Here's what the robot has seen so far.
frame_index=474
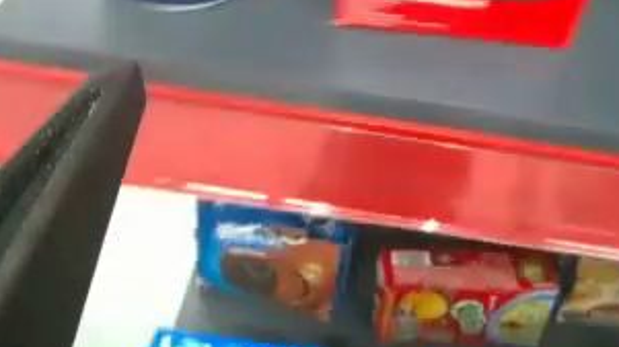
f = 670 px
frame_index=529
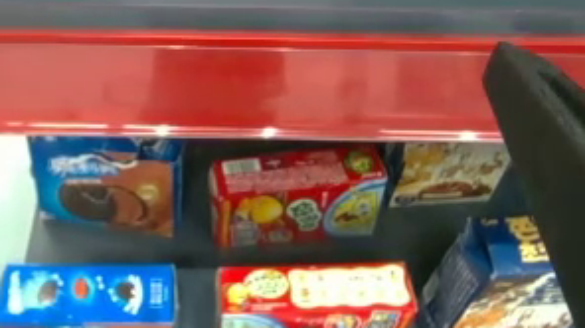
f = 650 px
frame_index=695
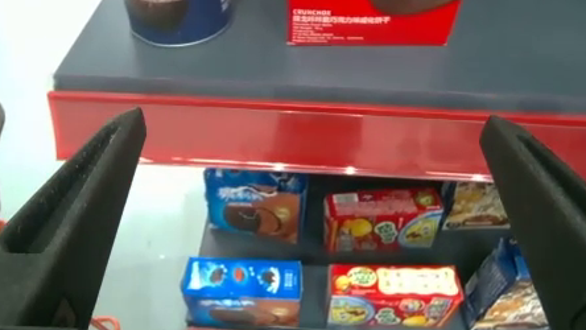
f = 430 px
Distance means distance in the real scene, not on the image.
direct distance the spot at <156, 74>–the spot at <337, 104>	10 cm
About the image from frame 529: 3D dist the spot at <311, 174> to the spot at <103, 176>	18 cm
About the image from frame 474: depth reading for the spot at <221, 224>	60 cm
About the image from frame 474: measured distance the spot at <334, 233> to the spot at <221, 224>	10 cm
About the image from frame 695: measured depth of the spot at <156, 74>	24 cm
